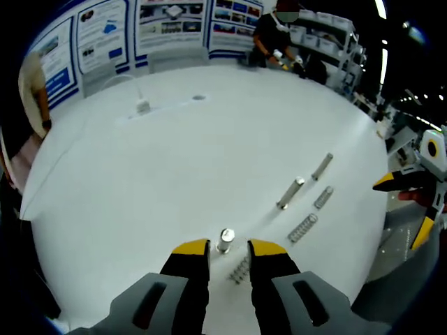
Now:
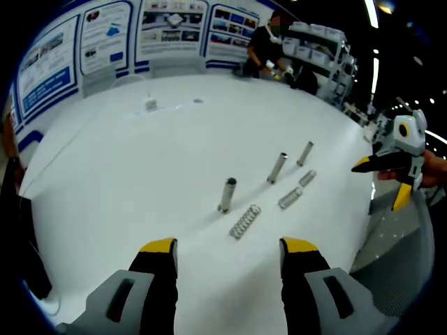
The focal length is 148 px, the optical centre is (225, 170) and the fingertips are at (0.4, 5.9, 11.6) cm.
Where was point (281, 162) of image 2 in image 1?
[296, 188]
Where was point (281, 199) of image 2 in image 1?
[291, 232]
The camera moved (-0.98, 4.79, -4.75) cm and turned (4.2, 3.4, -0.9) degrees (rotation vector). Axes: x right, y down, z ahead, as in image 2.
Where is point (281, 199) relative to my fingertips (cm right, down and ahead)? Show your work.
In image 1: (291, 232)
Lens distortion: too large to triangulate
Estimated depth ≈ 21.1 cm
Right of the camera ≈ 8.4 cm
Down from the camera ≈ 4.4 cm
From the fingertips = (right, down, depth) - fingertips = (8.4, 4.4, 21.1) - (0.4, 5.9, 11.6) = (8.0, -1.5, 9.5) cm
Would the fingertips close on that exact spot? no
